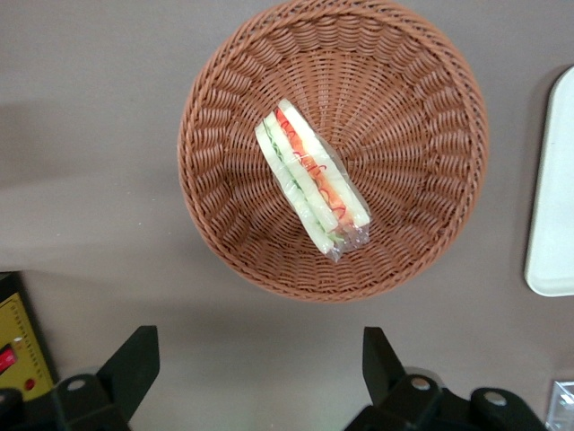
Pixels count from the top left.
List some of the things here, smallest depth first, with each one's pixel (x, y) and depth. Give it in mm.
1. wrapped sandwich: [316, 183], 289 mm
2. brown wicker basket: [403, 109], 347 mm
3. white plastic tray: [549, 271], 421 mm
4. yellow black box: [26, 365], 437 mm

